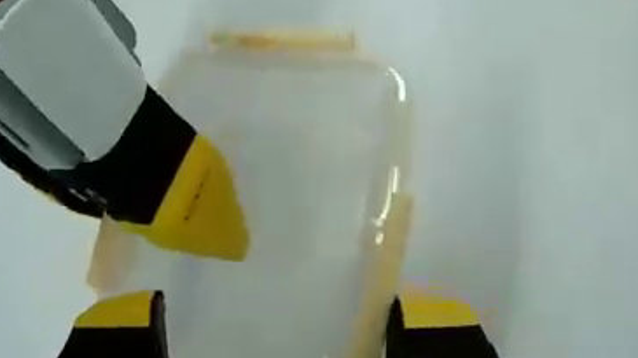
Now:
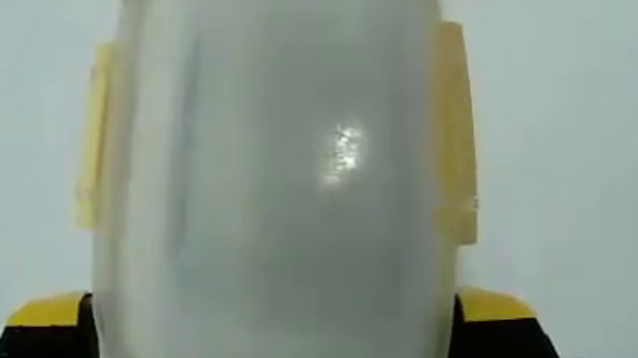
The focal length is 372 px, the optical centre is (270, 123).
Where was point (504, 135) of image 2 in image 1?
out of view
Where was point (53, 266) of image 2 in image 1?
out of view
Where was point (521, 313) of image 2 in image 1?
on the gripper
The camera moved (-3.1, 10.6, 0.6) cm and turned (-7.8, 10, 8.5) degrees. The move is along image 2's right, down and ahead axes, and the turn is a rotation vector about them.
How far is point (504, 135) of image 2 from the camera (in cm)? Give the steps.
Same point in image 1: out of view, so can't triangulate
Depth by eye ≈ 15.3 cm
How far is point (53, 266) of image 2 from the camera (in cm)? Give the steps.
Same point in image 1: out of view, so can't triangulate
Depth by eye ≈ 18.4 cm
